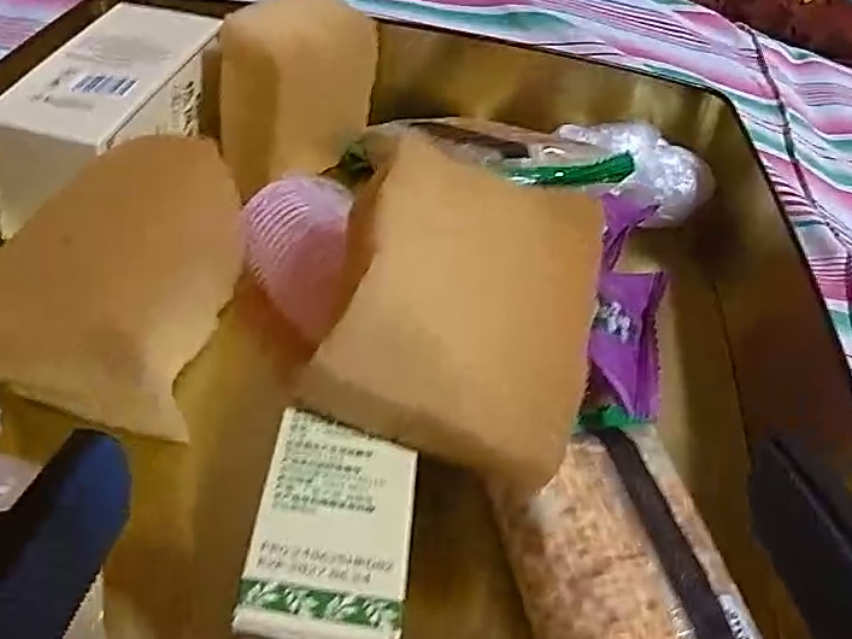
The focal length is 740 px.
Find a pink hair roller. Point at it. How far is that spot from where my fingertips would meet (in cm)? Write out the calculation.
Where the fingertips would meet: pixel (433, 411), depth ~ 13.1 cm
Pink hair roller: pixel (298, 250), depth ~ 21.2 cm
Ahead = object depth - fingertip depth = 21.2 - 13.1 = 8.1 cm
Right of the fingertips ~ -3.9 cm
Down from the fingertips ~ -2.6 cm
Straight-line distance = sqrt(ahead**2 + right**2 + down**2) = sqrt(8.1**2 + (-3.9)**2 + (-2.6)**2) = 9.4 cm
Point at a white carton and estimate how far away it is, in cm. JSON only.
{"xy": [93, 111], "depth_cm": 21.4}
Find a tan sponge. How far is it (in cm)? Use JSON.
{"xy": [460, 304], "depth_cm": 15.1}
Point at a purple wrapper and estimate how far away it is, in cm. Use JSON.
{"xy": [623, 328], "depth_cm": 19.9}
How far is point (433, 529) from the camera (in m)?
0.174
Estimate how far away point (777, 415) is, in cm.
19.6
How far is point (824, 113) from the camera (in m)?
0.431
